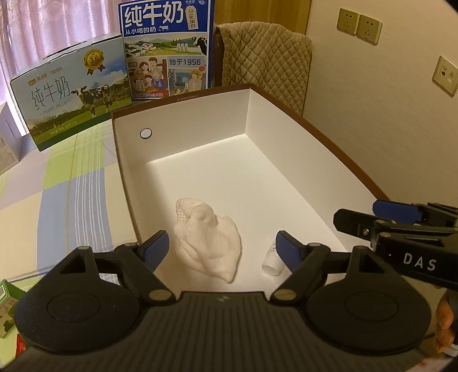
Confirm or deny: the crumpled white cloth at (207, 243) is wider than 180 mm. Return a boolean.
False

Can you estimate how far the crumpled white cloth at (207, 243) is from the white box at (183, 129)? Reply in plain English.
Around 206 mm, point to point.

